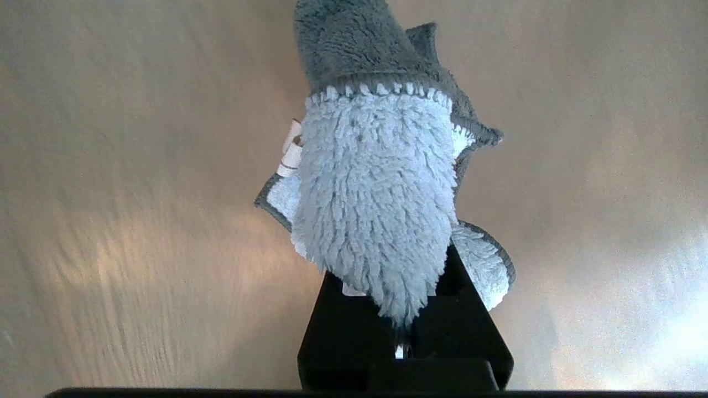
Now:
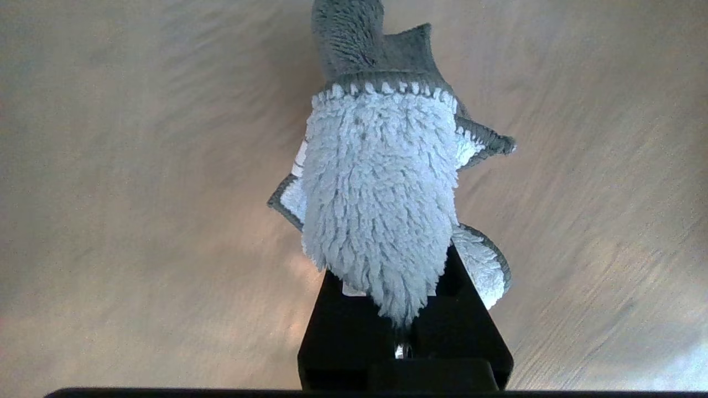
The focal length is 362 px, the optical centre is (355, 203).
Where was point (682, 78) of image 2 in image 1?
out of view
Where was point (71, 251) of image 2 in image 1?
[99, 120]
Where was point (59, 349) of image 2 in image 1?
[100, 218]
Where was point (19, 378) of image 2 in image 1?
[71, 245]
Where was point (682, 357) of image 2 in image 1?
[685, 243]
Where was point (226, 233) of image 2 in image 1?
[240, 102]
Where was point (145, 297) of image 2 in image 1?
[170, 168]
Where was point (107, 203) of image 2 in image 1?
[126, 68]
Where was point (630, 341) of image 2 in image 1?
[634, 226]
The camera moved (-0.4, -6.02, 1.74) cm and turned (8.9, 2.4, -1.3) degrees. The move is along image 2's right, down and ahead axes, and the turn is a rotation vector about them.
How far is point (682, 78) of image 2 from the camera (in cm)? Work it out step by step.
In image 1: out of view, so can't triangulate
Depth ≈ 31.8 cm
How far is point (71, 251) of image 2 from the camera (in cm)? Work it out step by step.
In image 1: (99, 120)
Lens distortion: small
With the camera's turn undone = (99, 120) rotated by (-8.9, -2.4, 1.3) degrees = (84, 170)
Disparity in y = 170 − 251 = -81 px
Pixels from centre = 170 − 203 = -33 px
Depth = (focal length × move down − pixels from centre × move ahead) ÷ disparity = (362 × (-6.02) − (-33) × 1.74) ÷ (-81) = (-2179.24 − (-57.42)) ÷ (-81) = -2121.82 ÷ (-81) = 26.2 cm
